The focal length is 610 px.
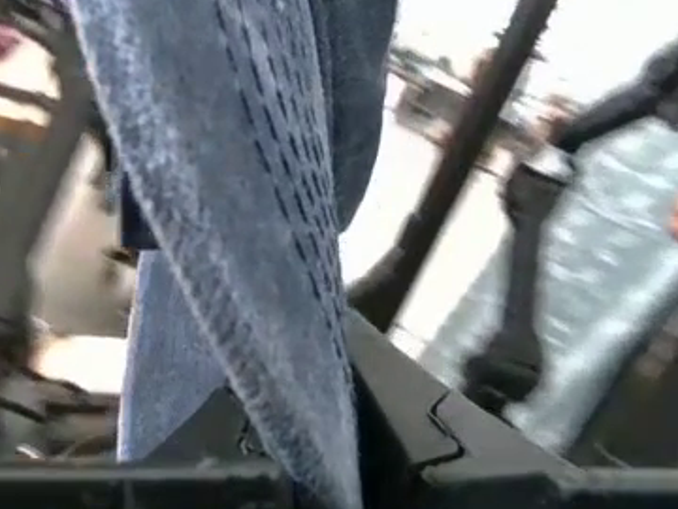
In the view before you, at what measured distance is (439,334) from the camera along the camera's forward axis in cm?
278.6

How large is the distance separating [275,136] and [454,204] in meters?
0.51

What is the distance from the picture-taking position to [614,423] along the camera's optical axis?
2.32 meters

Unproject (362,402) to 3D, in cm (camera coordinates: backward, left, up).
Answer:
(-7.7, -0.3, -1.8)

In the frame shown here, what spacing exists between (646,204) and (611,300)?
368mm

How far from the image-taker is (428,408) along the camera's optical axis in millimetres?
73

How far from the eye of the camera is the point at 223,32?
66 millimetres

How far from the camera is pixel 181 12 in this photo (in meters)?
0.06

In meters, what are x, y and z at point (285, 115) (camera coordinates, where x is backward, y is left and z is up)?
(-0.074, 0.007, 0.017)

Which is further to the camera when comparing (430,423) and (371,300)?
(371,300)

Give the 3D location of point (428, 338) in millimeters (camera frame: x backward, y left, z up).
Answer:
(-2871, -396, -382)

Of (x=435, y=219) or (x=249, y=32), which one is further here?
(x=435, y=219)

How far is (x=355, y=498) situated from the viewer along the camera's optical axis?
0.07 m

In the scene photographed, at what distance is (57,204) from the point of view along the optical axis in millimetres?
491

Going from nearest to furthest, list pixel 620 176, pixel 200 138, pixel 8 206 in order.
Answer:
1. pixel 200 138
2. pixel 8 206
3. pixel 620 176

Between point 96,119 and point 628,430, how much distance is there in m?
2.24

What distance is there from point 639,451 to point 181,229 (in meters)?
2.47

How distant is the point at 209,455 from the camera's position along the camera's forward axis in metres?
0.06

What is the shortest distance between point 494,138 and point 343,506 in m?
0.52

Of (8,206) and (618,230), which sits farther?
(618,230)

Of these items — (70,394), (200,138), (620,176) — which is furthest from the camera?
(620,176)

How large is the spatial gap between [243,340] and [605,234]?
2.54m

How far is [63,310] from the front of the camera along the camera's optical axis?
2.11 m
